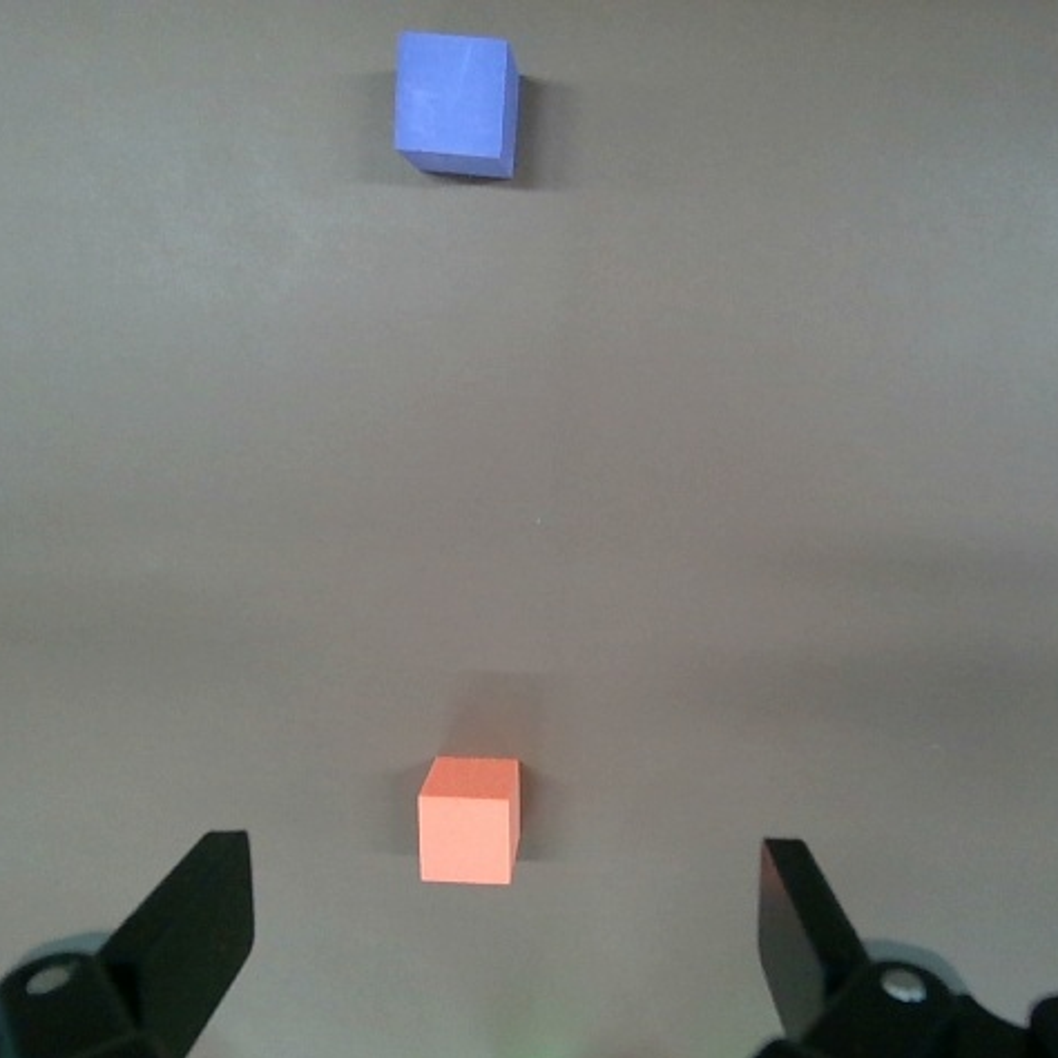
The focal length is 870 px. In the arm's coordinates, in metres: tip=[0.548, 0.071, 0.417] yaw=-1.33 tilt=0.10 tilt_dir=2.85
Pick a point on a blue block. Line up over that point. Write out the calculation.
Blue block: at (458, 83)
Where the gripper would land: (579, 502)
Error right in the picture ≈ -0.062 m
Error up in the picture ≈ 0.242 m
Picture right, in the arm's axes = (cos(yaw), sin(yaw)) = (cos(-1.33), sin(-1.33)) = (0.238, -0.971)
Picture up, in the arm's axes = (-sin(yaw), cos(yaw)) = (0.971, 0.238)
Move = error right × picture right + error up × picture up = -0.062 × (0.238, -0.971) + 0.242 × (0.971, 0.238) = (0.220, 0.118) m
Goal = tip + move = (0.548, 0.071) + (0.220, 0.118) = (0.768, 0.189) m
Length of the move = √(0.220² + 0.118²) = 0.250 m
Lined up before moving (within 0.02 m)? 0.250 ≥ 0.02, so no
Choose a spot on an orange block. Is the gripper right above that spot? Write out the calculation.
Orange block: at (467, 804)
Where the gripper would land: (579, 502)
Error right in the picture ≈ -0.075 m
Error up in the picture ≈ -0.195 m
Picture right, in the arm's axes = (cos(yaw), sin(yaw)) = (cos(-1.33), sin(-1.33)) = (0.238, -0.971)
Picture up, in the arm's axes = (-sin(yaw), cos(yaw)) = (0.971, 0.238)
Move = error right × picture right + error up × picture up = -0.075 × (0.238, -0.971) + (-0.195) × (0.971, 0.238) = (-0.207, 0.026) m
Goal = tip + move = (0.548, 0.071) + (-0.207, 0.026) = (0.341, 0.097) m
Length of the move = √((-0.207)² + 0.026²) = 0.209 m
Lined up (within 0.02 m)? 0.209 ≥ 0.02, so no
